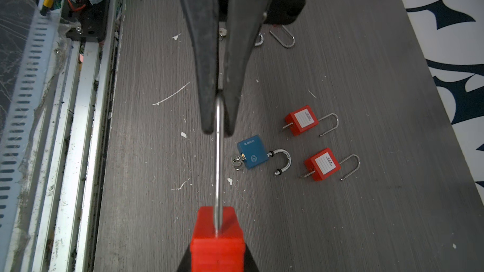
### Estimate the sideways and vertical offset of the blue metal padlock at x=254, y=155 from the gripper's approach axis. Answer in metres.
To line the gripper up with the blue metal padlock at x=254, y=155 in its own frame, it should move 0.064 m right and 0.055 m down.

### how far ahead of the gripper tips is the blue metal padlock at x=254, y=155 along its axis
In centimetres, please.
19.6 cm ahead.

